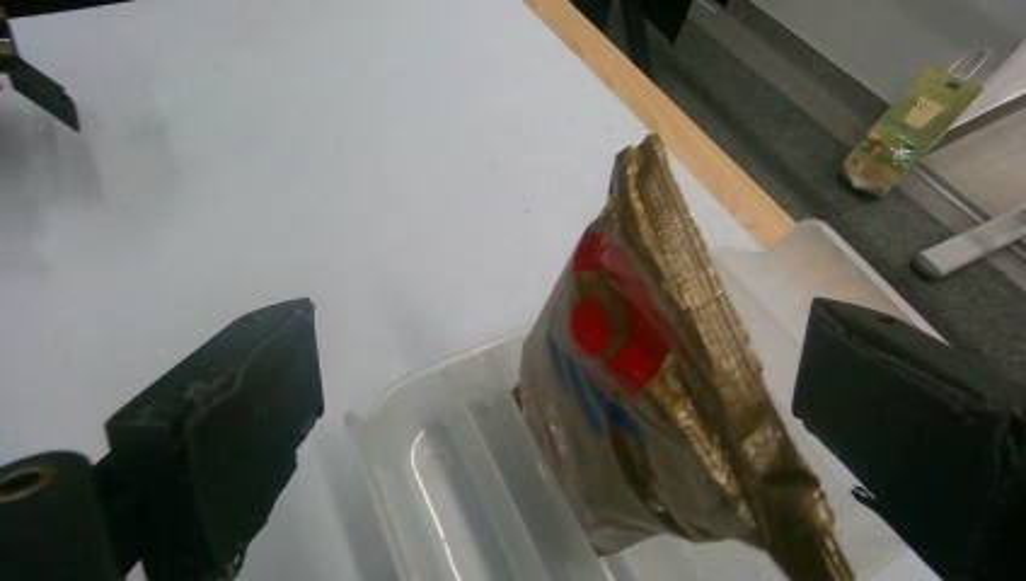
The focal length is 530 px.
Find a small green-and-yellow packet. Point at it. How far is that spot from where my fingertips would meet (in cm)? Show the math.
Where the fingertips would meet: pixel (553, 320), depth ≈ 11.2 cm
Small green-and-yellow packet: pixel (908, 127), depth ≈ 128.5 cm
Forward = object depth − fingertip depth = 128.5 − 11.2 = 117.3 cm
Right of the fingertips ≈ 96.7 cm
Down from the fingertips ≈ -40.8 cm
Straight-line distance = √(forward² + right² + down²) = √(117.3² + 96.7² + (-40.8)²) = 157.4 cm
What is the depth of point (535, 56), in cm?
45.8
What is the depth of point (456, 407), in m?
0.27
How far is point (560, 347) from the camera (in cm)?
15.8
